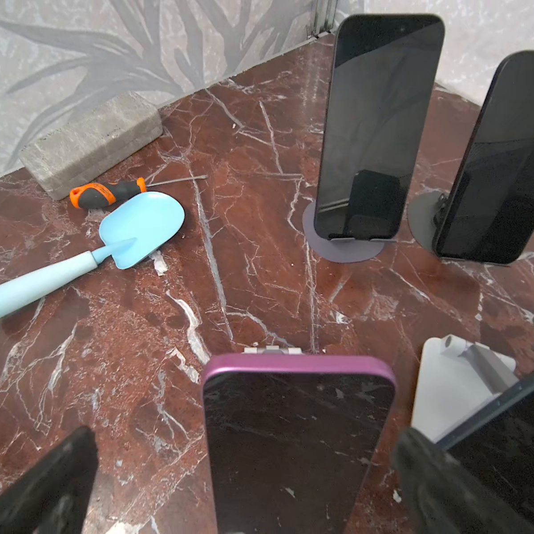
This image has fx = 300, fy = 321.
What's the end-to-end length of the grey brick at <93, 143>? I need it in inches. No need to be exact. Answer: 6
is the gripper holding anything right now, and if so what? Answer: nothing, it looks empty
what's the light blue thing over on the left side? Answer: a small hand trowel
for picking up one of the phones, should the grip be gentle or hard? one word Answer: gentle
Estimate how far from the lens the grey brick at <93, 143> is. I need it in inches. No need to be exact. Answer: 14
